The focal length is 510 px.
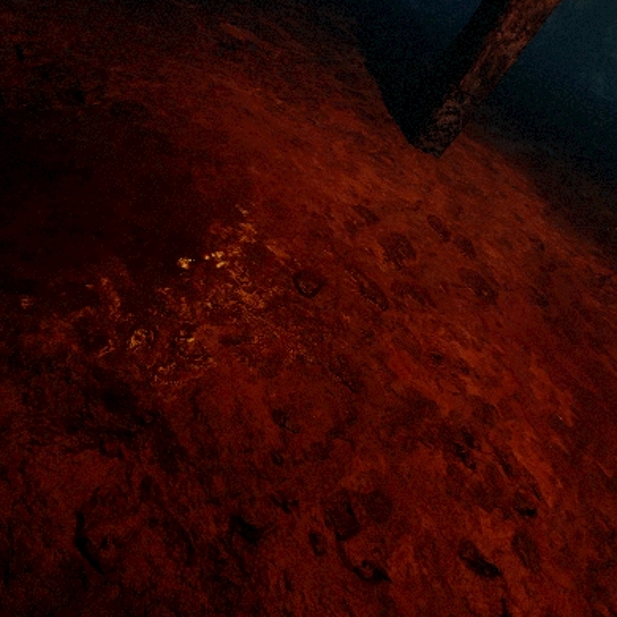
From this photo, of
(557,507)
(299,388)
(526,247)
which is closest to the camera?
(299,388)

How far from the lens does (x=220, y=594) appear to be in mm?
1079

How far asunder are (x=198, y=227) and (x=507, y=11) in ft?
7.78

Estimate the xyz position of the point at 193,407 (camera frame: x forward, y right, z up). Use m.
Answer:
(1.32, -0.31, -0.26)

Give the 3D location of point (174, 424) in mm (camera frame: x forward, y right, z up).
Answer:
(1264, -343, -291)

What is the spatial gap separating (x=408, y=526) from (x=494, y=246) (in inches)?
77.7

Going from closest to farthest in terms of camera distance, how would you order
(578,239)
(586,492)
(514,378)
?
(586,492), (514,378), (578,239)

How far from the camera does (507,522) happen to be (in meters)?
1.64

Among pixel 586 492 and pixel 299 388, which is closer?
pixel 299 388

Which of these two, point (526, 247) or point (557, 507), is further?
point (526, 247)

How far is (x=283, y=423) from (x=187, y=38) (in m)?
2.64

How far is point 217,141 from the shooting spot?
207 centimetres

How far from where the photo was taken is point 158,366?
1350 millimetres

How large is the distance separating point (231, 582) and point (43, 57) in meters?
2.15

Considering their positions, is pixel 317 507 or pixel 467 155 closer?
pixel 317 507

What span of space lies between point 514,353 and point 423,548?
114 cm

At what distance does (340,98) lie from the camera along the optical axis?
352cm

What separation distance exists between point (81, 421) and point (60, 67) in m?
1.69

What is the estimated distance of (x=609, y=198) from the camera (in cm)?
484

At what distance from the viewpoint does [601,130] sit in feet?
21.6

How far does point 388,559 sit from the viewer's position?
1352 mm

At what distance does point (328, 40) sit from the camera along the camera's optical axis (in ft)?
14.3

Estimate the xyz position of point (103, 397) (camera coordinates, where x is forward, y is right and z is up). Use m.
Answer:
(1.21, -0.51, -0.22)
